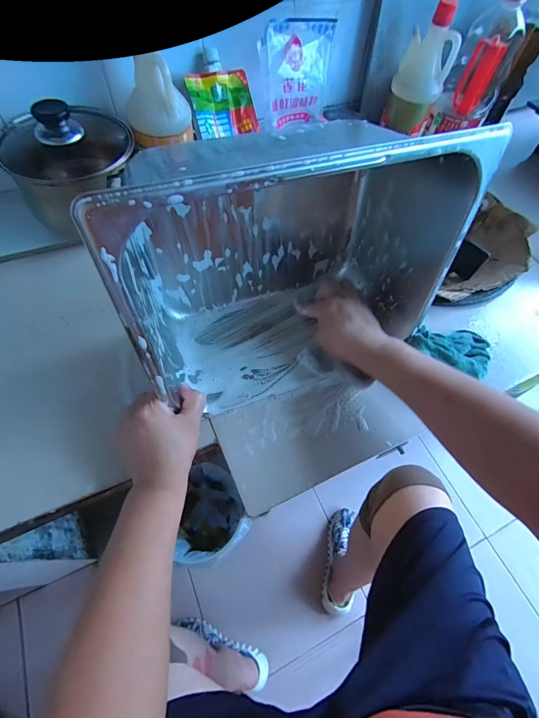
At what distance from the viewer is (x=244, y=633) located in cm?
85.1

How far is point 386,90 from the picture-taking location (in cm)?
62.1

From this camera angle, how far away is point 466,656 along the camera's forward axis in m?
0.423

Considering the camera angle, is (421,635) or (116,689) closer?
(116,689)

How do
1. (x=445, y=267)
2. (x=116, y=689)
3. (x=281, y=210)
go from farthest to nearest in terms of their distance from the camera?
(x=281, y=210) > (x=445, y=267) > (x=116, y=689)

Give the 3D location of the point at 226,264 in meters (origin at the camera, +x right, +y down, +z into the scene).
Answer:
(-0.054, -0.119, 0.422)

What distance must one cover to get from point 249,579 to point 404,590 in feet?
1.835

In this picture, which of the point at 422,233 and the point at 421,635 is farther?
the point at 421,635

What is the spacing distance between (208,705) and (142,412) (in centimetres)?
40.0

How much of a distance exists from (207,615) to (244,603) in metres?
0.097

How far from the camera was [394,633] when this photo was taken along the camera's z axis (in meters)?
0.450

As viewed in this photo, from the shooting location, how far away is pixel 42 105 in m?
0.408

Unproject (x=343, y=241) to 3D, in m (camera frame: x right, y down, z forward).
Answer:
(0.102, -0.161, 0.461)

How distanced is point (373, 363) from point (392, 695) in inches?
15.86

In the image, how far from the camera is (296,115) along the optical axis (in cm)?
56.8

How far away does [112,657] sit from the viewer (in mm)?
236

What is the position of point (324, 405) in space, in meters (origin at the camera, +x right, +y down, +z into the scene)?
(0.068, 0.057, 0.411)

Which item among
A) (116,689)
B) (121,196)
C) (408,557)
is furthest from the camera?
(408,557)

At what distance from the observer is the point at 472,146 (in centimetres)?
25.3

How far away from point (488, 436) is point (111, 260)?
0.336 m

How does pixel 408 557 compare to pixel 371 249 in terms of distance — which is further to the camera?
pixel 408 557

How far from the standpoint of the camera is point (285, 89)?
528 mm

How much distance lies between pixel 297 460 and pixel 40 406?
312 mm
